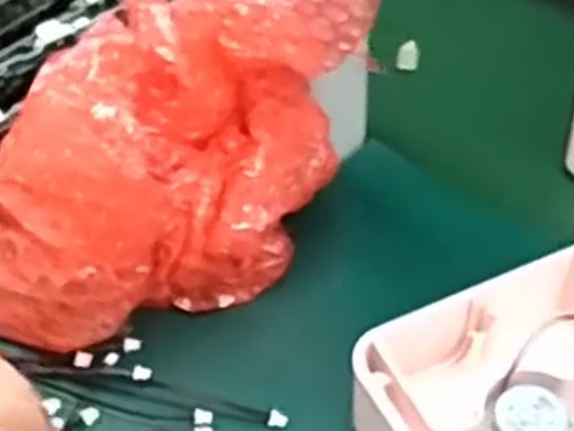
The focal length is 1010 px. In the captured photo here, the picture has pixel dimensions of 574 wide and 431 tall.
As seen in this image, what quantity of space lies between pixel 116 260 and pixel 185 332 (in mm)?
56

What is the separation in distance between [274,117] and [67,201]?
9.7 cm

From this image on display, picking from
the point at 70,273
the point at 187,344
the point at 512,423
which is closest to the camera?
the point at 512,423

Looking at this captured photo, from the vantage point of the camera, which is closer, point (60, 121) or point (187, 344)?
point (60, 121)

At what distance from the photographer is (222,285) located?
42.0 centimetres

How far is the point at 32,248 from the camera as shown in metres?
0.370

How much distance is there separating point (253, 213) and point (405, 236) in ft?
0.255

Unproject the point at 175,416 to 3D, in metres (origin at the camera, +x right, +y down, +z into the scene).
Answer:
(-0.043, 0.077, 0.383)

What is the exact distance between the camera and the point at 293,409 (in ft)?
1.263

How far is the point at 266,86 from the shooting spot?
0.423m

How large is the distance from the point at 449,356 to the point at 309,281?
0.078 meters

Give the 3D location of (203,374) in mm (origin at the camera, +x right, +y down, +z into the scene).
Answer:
(-33, 63, 397)

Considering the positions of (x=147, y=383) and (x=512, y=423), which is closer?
(x=512, y=423)

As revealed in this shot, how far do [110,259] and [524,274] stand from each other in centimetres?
15.3

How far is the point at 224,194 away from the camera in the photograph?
1.313 ft

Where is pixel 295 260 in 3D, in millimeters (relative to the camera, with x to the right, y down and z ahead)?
(4, 20, 433)

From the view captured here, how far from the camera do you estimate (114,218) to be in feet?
1.175

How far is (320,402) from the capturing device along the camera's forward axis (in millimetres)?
386

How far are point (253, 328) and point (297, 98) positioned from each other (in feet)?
0.317

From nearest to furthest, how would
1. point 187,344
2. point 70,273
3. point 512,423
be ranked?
point 512,423 → point 70,273 → point 187,344

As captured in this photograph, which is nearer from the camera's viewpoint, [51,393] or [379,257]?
[51,393]

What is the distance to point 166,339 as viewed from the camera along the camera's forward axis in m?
0.409

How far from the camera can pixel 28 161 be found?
0.359 meters
